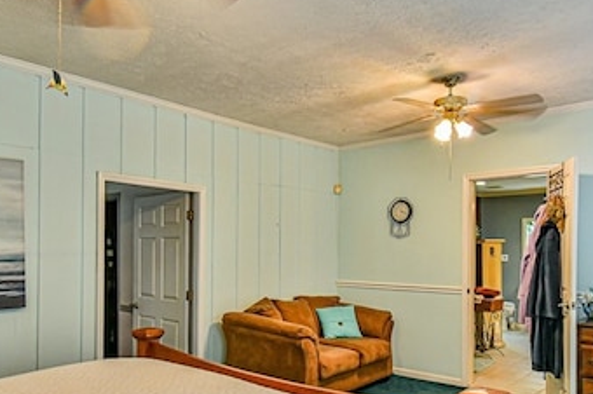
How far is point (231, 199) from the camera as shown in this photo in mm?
4519

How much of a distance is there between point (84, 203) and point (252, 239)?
5.46 feet

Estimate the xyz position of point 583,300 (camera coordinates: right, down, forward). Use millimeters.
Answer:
(2292, 843, 3863)

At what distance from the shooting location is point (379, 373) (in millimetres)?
4629

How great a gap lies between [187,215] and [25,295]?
1488 millimetres

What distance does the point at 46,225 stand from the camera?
3226 millimetres

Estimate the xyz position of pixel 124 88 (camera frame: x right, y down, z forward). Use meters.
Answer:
(-1.26, -0.78, 3.70)

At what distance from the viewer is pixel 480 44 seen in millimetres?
2879

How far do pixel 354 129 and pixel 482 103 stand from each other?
4.83 ft

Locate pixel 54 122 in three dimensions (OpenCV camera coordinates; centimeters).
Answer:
(-162, -48, 335)

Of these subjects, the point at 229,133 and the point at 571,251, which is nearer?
the point at 571,251

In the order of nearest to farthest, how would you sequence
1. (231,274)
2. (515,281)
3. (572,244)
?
(572,244) < (231,274) < (515,281)

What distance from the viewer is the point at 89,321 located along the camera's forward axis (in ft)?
11.1

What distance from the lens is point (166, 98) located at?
12.9 ft

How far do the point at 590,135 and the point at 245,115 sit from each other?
2.89 meters

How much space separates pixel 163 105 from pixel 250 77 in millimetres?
934

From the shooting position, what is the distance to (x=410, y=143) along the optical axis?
5.18 meters

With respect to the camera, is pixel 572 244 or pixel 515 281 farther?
pixel 515 281

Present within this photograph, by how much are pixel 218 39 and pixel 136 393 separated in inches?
75.0

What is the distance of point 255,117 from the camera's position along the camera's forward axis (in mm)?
4488

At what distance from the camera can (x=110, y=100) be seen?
368 cm

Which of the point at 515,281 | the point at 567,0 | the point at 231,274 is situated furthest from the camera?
the point at 515,281

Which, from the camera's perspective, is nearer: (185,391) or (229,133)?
(185,391)
